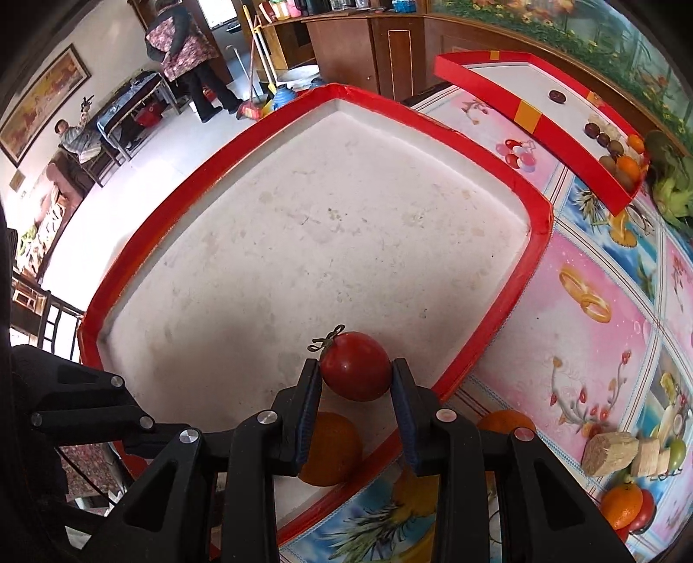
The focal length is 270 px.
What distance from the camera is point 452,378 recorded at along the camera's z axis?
10.8 centimetres

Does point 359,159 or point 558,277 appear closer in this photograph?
point 558,277

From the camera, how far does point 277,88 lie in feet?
3.698

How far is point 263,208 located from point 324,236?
52 millimetres

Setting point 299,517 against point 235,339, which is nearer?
point 299,517

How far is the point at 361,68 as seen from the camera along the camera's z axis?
0.961 metres

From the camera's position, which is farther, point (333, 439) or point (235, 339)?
point (235, 339)

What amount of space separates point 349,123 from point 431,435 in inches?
8.86

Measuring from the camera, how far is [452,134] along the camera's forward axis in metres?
0.147

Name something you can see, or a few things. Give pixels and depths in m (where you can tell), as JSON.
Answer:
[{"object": "red tomato", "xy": [355, 366], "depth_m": 0.104}, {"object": "green vegetable", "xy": [674, 191]}, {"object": "large red-rimmed white tray", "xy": [537, 230], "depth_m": 0.135}, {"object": "orange", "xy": [331, 448], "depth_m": 0.097}, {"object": "smaller red tray", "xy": [529, 117], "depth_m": 0.169}]

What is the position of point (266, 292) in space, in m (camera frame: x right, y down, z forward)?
(-0.050, -0.003, 0.148)

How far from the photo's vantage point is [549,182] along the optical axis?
166 mm

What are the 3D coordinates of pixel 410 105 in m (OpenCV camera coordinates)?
(0.055, -0.186, 0.205)

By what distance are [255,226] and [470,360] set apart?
149 mm

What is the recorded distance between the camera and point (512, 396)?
12.0cm

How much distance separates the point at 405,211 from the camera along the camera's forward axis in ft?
0.517

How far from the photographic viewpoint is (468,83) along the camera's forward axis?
7.81 inches

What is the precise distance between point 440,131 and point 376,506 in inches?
9.20
